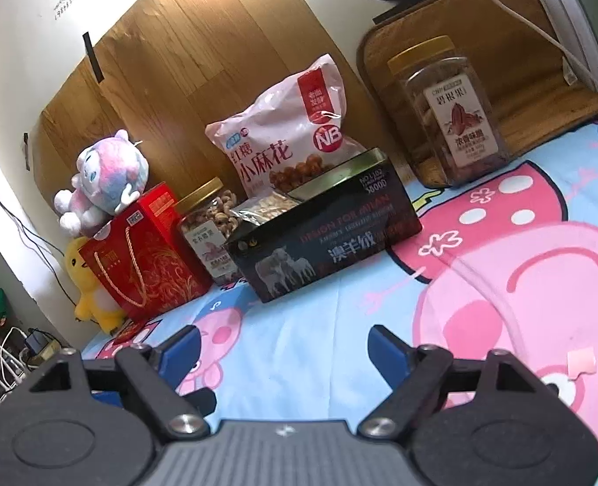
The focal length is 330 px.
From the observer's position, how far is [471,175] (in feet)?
1.114

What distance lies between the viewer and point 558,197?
0.222 meters

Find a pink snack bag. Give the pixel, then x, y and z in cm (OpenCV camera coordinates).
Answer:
(287,143), at (-1.6, -14.5, 46.0)

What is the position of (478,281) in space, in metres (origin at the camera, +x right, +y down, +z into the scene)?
(0.131, 0.027, 0.212)

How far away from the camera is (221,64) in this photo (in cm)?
47.7

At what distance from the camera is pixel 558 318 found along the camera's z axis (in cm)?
14.4

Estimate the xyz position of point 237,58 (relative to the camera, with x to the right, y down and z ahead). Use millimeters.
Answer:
(-97, -304, 471)

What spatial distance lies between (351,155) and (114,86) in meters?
0.475

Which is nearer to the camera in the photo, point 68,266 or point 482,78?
point 482,78

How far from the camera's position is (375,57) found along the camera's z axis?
433 mm

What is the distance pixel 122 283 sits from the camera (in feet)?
1.786

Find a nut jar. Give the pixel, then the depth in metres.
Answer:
(208, 230), 0.480 metres

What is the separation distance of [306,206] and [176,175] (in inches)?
14.44

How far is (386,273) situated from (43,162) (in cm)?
80.2

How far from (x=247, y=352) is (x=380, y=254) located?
0.539 ft

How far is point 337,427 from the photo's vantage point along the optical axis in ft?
0.181

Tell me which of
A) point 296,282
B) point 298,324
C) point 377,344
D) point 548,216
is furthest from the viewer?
point 296,282

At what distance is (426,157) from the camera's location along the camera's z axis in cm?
48.7

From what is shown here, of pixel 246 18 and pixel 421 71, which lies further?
pixel 246 18
